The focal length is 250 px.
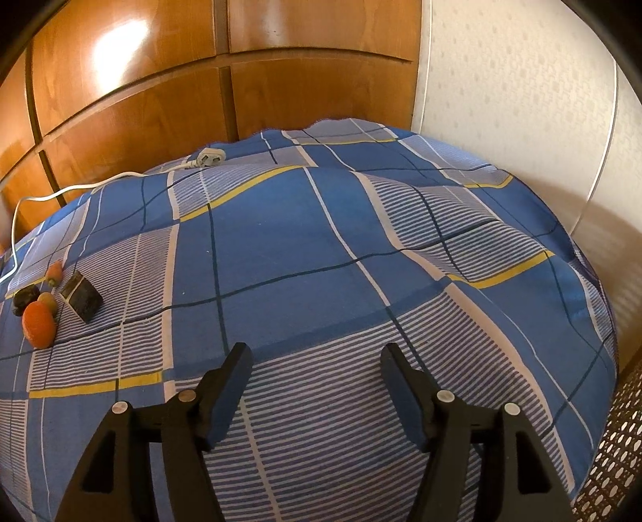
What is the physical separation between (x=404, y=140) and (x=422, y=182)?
14.4cm

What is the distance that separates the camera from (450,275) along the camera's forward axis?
5.69 inches

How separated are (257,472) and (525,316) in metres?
0.192

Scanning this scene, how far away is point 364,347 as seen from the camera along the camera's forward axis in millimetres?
127

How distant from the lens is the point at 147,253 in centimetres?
17.8

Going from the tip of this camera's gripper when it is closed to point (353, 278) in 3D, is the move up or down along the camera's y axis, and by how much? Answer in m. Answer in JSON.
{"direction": "up", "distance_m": 0.038}

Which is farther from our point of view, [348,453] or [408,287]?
[408,287]

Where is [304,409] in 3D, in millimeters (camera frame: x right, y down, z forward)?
(-5, 60, 104)

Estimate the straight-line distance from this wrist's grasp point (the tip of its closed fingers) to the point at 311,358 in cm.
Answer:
0.8

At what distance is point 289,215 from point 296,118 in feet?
1.003

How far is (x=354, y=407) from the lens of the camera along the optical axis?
0.343 ft

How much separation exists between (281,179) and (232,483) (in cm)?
21.3

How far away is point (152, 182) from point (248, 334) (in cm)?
22.5

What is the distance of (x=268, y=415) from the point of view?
10.2 centimetres

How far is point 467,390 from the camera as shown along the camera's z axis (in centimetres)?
9.9

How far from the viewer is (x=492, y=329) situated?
0.350ft

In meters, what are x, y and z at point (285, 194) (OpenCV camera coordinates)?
(-0.025, -0.072, 0.197)

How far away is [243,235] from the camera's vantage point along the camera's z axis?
189mm

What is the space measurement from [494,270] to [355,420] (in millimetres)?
155

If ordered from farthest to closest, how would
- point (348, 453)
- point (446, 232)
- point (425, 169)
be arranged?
point (425, 169)
point (446, 232)
point (348, 453)

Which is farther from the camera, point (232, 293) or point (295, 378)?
point (232, 293)

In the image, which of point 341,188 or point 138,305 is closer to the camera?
point 138,305

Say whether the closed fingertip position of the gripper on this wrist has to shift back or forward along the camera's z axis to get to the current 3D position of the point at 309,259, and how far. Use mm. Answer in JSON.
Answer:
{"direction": "forward", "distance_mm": 42}

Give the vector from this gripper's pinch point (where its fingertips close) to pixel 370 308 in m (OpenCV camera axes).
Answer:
(0.031, -0.020, 0.014)

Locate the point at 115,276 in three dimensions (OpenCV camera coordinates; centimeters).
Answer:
(-17.3, -0.4, 16.2)

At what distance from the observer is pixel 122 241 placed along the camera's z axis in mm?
191

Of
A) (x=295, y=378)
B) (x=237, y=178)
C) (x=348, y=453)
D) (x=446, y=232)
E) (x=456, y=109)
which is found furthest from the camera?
(x=456, y=109)
